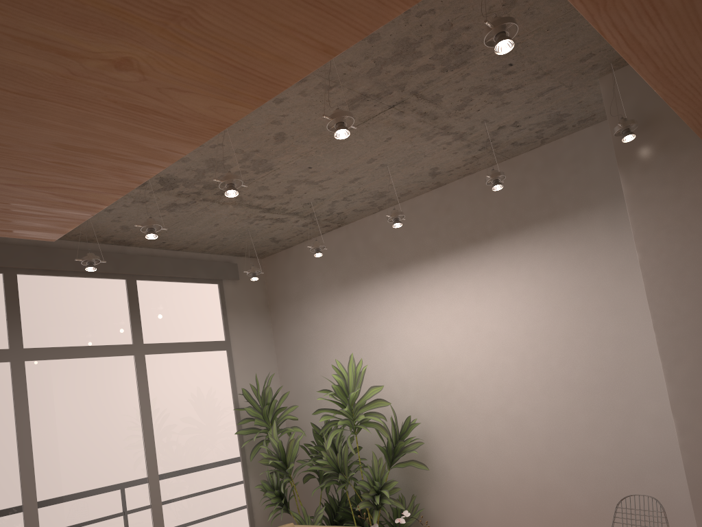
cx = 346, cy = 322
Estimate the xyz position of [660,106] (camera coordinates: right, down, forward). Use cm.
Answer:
(178, -123, 344)

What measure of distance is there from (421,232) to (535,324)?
1.32 metres

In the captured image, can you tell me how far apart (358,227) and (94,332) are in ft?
8.40

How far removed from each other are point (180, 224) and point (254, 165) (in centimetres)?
128

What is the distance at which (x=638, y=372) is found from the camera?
13.7 ft

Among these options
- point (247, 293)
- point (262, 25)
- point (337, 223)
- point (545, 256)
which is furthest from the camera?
point (247, 293)

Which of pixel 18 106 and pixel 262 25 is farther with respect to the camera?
pixel 18 106

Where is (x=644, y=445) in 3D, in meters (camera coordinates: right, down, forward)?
(2.05, 0.85, 4.17)

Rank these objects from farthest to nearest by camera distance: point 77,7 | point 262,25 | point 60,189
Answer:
point 60,189
point 262,25
point 77,7

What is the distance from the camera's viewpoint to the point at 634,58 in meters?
2.21

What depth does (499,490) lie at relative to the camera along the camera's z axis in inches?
192

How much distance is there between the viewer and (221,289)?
20.4 ft

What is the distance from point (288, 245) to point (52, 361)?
257 cm

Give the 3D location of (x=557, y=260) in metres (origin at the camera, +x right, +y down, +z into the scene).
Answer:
(1.59, -0.47, 4.56)

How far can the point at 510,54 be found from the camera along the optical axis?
3225mm

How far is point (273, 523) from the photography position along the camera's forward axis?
6138 mm

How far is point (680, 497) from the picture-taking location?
13.2 feet

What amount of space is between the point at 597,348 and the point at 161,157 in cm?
346

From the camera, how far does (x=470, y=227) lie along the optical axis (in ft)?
16.5

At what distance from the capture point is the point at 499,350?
487cm

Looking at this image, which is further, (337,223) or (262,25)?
(337,223)

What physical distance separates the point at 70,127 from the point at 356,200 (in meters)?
3.62

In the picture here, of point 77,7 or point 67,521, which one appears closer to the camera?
point 77,7
